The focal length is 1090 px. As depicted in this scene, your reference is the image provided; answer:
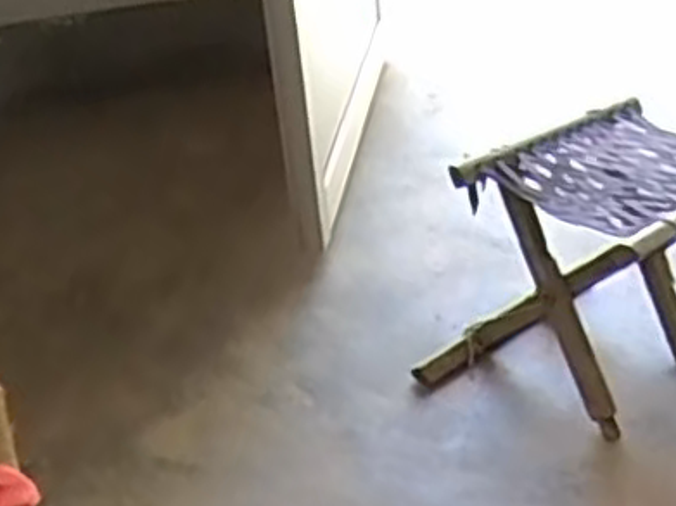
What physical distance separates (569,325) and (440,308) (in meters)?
0.235

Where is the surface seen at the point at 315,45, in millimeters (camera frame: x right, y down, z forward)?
(-43, -402, 2116)

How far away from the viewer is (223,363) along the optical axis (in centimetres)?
137.8

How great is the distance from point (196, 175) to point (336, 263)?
416 millimetres

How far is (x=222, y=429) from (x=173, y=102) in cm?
80.3

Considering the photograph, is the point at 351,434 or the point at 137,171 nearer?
the point at 351,434

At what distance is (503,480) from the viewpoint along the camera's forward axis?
1.152m

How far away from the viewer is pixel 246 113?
186.6 cm

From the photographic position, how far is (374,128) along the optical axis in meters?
2.103

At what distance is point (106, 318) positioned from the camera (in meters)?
1.510

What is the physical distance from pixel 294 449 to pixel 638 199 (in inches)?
18.65

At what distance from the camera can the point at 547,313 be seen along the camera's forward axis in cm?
125.3

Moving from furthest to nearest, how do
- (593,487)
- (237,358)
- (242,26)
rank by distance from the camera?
1. (242,26)
2. (237,358)
3. (593,487)

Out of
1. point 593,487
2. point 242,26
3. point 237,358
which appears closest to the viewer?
point 593,487

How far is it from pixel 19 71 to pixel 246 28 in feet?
1.400

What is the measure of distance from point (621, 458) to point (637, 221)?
25.8 cm

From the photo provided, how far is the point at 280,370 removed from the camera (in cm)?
135.7

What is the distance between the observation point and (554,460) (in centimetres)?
117.7

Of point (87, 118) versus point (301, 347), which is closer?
point (301, 347)

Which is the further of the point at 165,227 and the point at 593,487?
the point at 165,227

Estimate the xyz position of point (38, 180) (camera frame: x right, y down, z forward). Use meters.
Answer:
(-0.508, -0.123, 1.877)

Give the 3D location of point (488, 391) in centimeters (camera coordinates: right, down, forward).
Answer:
(18.0, 16.6, 129.5)

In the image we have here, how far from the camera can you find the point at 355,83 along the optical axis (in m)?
2.133
